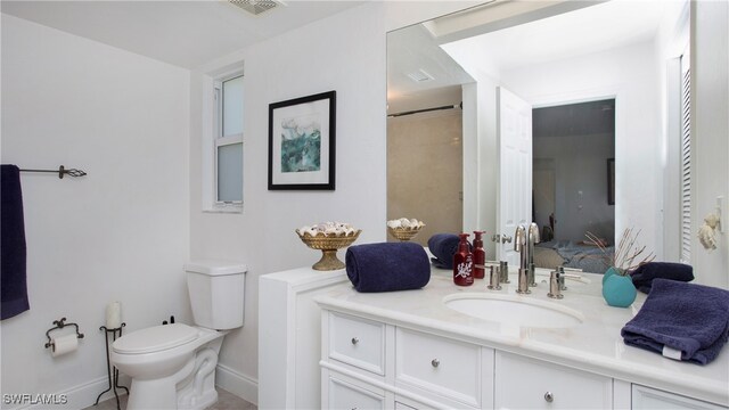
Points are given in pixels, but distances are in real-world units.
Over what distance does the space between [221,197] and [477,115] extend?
77.6 inches

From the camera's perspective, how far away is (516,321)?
131cm

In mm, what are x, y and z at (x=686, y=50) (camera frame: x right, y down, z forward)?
(1038, -498, 1217)

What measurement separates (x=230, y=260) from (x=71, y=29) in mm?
1636

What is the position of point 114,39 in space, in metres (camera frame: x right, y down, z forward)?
(-1.53, -1.01, 2.30)

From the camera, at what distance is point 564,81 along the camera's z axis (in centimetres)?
145

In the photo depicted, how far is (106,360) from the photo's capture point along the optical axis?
2404mm

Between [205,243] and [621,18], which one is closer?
[621,18]

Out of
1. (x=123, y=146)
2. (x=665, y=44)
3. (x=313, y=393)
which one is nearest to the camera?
(x=665, y=44)

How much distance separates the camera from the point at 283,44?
224 cm

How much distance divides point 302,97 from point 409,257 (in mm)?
1198

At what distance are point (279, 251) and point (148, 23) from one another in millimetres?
1459

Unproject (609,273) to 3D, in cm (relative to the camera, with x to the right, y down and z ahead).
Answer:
(84, 24, 129)

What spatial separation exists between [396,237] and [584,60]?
104 cm

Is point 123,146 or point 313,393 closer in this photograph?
point 313,393

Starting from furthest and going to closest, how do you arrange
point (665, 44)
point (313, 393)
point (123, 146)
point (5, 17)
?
point (123, 146) → point (5, 17) → point (313, 393) → point (665, 44)

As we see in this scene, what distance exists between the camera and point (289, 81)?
2.22m

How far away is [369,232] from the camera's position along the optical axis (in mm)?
1877

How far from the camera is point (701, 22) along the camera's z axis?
1.14 metres

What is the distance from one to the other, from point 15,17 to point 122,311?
1.79 m

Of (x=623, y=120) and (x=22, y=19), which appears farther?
(x=22, y=19)

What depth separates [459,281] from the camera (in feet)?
4.86

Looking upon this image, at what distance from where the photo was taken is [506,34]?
5.11ft
